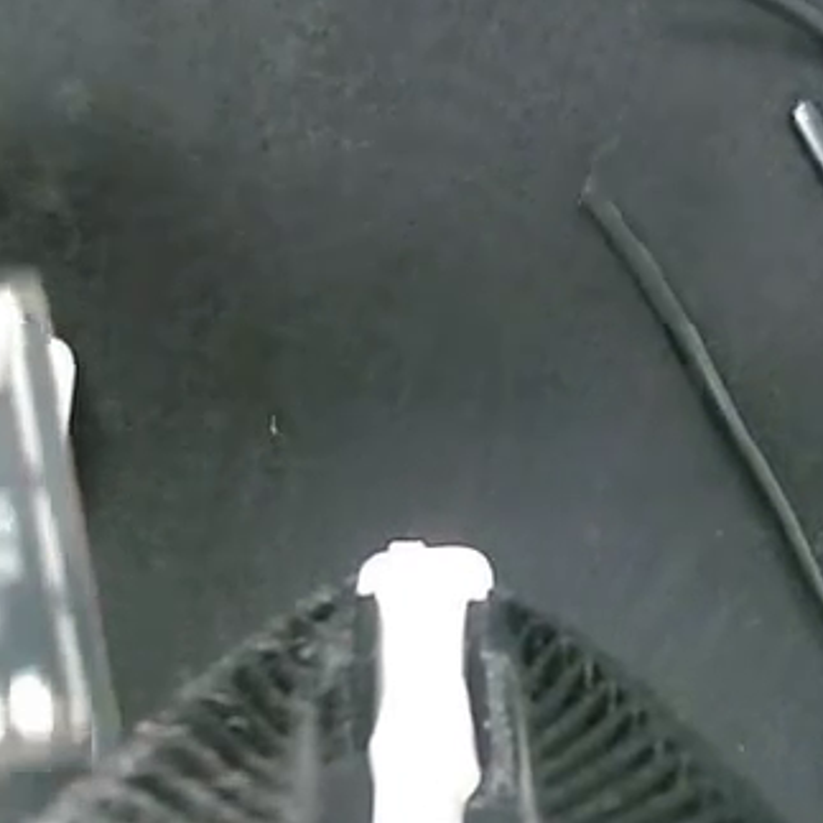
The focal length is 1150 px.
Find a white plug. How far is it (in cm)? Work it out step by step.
Position in the image: (416, 745)
Endpoints: (368, 747), (477, 747)
Apparent size = 477 − 368 = 109 px
Real size ≈ 1.2 cm
Distance from the camera = focal length × real size ÷ apparent size = 1150 × 1.2 ÷ 109 = 12.7 cm
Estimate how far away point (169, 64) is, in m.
0.205
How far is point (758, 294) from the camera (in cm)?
22.6
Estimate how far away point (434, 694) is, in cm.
12.5
